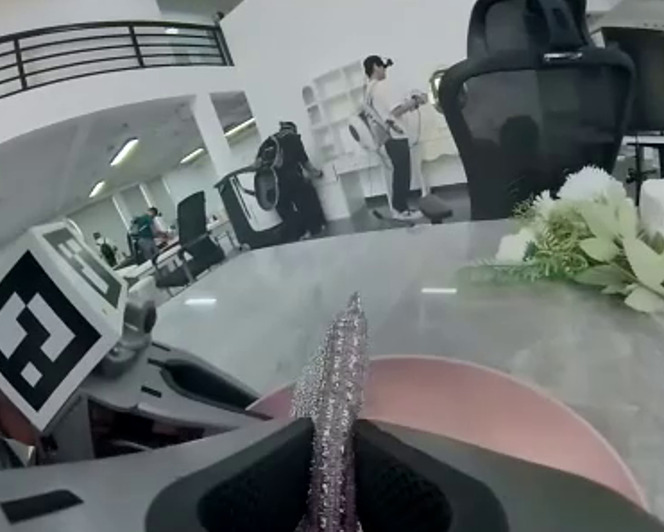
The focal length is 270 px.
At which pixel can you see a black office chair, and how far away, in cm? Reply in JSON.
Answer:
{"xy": [532, 74], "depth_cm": 43.1}

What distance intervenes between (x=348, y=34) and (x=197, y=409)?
394.2 cm

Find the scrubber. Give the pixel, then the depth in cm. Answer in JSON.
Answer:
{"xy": [335, 378], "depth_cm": 10.6}

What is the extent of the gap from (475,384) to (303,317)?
0.228m

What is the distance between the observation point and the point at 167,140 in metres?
3.992

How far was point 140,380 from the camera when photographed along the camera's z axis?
4.80 inches

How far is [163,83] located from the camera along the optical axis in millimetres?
2968

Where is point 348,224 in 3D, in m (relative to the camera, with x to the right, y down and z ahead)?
(0.205, -0.530, 3.467)

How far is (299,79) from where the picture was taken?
10.849 feet

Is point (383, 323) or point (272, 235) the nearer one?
point (383, 323)

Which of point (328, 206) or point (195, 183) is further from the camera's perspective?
point (195, 183)

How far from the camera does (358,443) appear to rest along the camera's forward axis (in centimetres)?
8.8

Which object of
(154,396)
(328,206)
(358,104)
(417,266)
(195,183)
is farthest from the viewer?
(195,183)

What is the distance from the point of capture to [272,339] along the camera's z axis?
12.33 inches

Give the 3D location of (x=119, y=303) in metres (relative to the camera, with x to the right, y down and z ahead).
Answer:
(-0.110, 0.018, 0.118)

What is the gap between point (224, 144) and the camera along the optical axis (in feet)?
12.278

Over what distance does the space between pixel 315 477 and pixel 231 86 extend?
4852mm

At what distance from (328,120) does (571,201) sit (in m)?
3.709

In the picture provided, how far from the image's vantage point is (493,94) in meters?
0.482
